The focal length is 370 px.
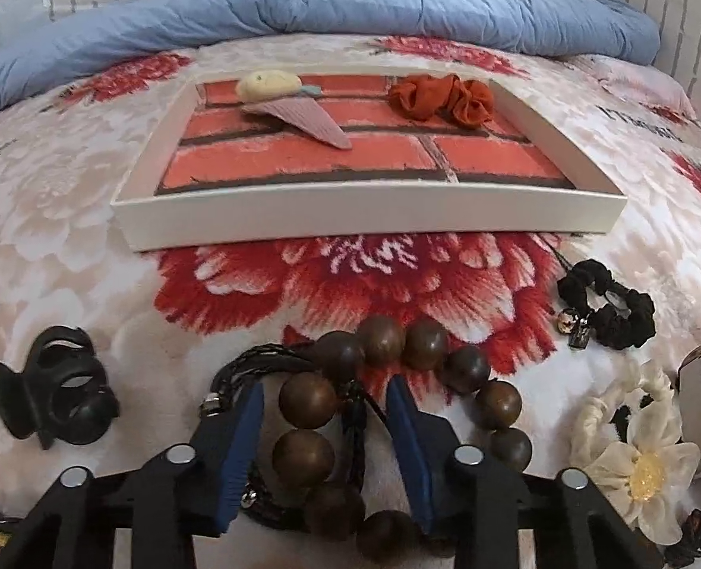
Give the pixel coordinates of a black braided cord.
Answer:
(264, 360)

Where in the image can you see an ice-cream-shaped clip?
(288, 105)

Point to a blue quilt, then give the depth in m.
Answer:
[324,7], 0.567 m

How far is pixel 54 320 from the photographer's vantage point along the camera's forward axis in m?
0.15

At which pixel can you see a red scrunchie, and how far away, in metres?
(442, 96), 0.293 metres

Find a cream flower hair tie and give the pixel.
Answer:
[632,452]

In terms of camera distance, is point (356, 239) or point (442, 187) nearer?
point (442, 187)

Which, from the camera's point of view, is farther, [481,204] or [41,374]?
[481,204]

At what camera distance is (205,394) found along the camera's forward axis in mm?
133

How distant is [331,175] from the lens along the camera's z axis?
0.772ft

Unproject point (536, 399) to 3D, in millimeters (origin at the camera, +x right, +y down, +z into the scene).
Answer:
(81, 49, 139)

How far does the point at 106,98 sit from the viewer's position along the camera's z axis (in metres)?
0.39

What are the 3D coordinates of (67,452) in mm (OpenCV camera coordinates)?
(-115, 69, 105)

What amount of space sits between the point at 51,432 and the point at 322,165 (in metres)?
0.22

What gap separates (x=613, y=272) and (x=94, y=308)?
12.33 inches

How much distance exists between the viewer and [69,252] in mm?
179

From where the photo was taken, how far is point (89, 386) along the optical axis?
10.6 cm

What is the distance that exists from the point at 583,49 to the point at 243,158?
2.931 ft

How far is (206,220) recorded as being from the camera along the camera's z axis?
0.566 feet

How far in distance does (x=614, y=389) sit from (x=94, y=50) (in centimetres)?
89.9

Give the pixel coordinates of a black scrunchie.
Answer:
(612, 304)

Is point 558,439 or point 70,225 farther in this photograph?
point 70,225

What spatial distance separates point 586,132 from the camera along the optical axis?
0.33m
